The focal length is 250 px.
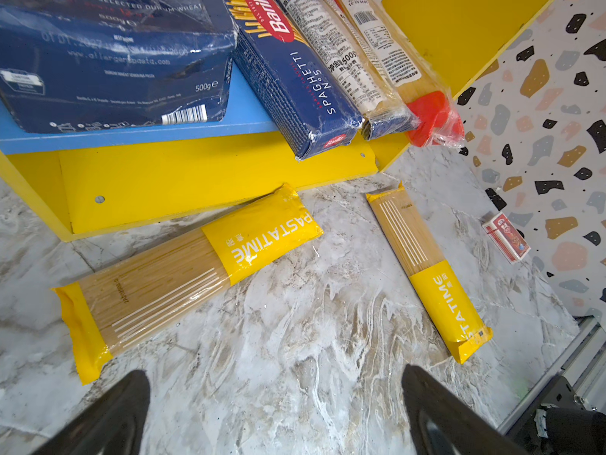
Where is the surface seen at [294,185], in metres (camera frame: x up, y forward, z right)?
(0.059, 0.401, -0.016)

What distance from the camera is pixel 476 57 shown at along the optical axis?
0.360 metres

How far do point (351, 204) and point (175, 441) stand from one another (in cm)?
37.8

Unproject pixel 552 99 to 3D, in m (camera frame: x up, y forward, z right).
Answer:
(0.240, 0.587, 0.498)

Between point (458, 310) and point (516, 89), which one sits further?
point (516, 89)

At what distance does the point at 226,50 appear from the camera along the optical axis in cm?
17.0

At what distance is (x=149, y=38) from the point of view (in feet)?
0.471

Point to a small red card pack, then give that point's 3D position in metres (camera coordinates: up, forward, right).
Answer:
[506,236], at (-0.019, 0.559, 0.405)

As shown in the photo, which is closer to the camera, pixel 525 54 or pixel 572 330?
pixel 572 330

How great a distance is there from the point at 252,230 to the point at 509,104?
66.6 centimetres

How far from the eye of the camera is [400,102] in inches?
11.60

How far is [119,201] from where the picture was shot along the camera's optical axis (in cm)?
28.4

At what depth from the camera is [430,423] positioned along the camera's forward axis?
79 mm

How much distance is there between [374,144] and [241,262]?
0.353 metres

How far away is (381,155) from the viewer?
505 millimetres

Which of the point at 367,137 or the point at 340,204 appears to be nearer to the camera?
the point at 367,137

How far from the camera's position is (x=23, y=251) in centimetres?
23.5

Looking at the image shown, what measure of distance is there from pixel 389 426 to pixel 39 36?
0.442 m
